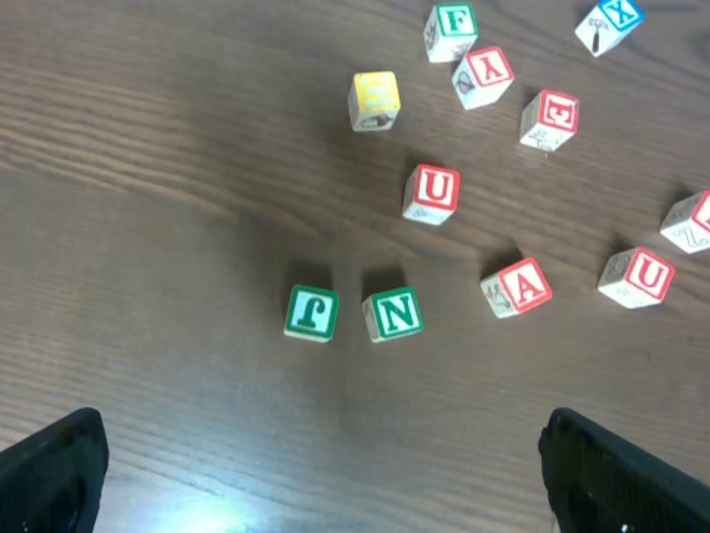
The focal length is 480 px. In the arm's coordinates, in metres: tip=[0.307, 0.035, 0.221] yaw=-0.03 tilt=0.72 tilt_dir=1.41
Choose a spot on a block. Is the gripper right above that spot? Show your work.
Block: at (698, 224)
Spot straight below the gripper: (276, 406)
Error right in the image ≈ 0.299 m
Error up in the image ≈ 0.130 m
Image right, in the arm's axes = (cos(yaw), sin(yaw)) = (cos(-0.03), sin(-0.03)) = (1.000, -0.030)
Image up, in the arm's axes = (-sin(yaw), cos(yaw)) = (0.030, 1.000)
Move = error right * image right + error up * image up = 0.299 * (1.000, -0.030) + 0.130 * (0.030, 1.000) = (0.303, 0.121) m
Target = tip + move = (0.307, 0.035) + (0.303, 0.121) = (0.610, 0.156) m
Length of the move = sqrt(0.303^2 + 0.121^2) = 0.326 m
Lined up (within 0.02 m)? 0.326 >= 0.02, so no
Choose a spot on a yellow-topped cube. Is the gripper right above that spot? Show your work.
Yellow-topped cube: at (373, 101)
Spot straight below the gripper: (276, 406)
Error right in the image ≈ 0.061 m
Error up in the image ≈ 0.212 m
Image right, in the arm's axes = (cos(yaw), sin(yaw)) = (cos(-0.03), sin(-0.03)) = (1.000, -0.030)
Image up, in the arm's axes = (-sin(yaw), cos(yaw)) = (0.030, 1.000)
Move = error right * image right + error up * image up = 0.061 * (1.000, -0.030) + 0.212 * (0.030, 1.000) = (0.067, 0.210) m
Target = tip + move = (0.307, 0.035) + (0.067, 0.210) = (0.374, 0.245) m
Length of the move = sqrt(0.067^2 + 0.210^2) = 0.220 m
Lined up (within 0.02 m)? 0.220 >= 0.02, so no
